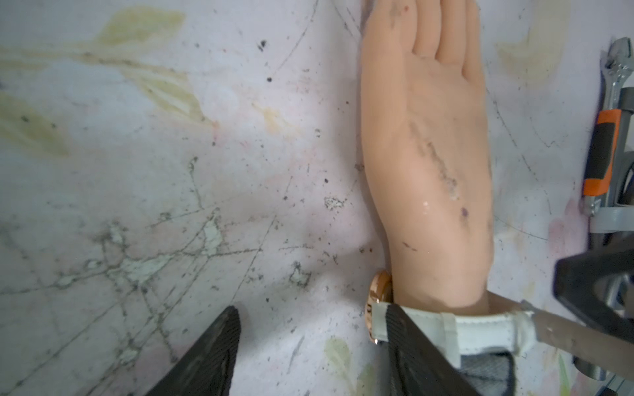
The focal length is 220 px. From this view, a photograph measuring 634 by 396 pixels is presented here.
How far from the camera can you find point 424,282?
106 millimetres

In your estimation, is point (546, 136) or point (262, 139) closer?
point (262, 139)

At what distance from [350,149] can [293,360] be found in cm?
10.3

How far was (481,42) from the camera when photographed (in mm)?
160

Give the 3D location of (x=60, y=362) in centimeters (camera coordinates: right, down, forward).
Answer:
(-8.4, 5.3, 7.4)

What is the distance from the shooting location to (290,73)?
10.1cm

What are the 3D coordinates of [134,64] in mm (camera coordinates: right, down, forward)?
(-63, -42, 78)

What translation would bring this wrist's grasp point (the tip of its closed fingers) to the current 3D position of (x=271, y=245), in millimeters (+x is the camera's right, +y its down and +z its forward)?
(-19, -28, 6)

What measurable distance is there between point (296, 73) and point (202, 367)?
4.31 inches

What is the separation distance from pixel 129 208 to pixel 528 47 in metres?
0.297

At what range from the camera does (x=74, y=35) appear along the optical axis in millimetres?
71

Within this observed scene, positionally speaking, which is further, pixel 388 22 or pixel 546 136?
pixel 546 136

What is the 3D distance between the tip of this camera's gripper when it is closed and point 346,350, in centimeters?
4.5

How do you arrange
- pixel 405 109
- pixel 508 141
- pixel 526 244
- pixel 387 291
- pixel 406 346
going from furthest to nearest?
pixel 526 244, pixel 508 141, pixel 387 291, pixel 405 109, pixel 406 346

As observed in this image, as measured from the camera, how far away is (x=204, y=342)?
0.074 meters

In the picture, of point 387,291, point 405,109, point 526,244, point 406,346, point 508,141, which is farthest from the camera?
point 526,244

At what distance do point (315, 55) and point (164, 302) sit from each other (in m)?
0.118

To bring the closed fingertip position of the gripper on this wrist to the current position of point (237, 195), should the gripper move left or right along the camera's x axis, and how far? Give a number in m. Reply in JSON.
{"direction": "left", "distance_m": 0.032}

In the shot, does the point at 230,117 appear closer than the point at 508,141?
Yes

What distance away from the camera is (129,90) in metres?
0.078

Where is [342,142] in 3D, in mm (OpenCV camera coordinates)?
(15, -24, 114)

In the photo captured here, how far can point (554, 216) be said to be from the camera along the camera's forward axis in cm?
22.2

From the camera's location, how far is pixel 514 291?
0.196m

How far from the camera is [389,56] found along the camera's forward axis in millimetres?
98

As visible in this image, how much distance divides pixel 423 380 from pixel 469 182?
3.27 inches

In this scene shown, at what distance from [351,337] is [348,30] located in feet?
0.501

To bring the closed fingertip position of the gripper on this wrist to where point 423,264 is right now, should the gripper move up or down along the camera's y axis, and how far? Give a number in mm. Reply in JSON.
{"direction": "up", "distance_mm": 19}
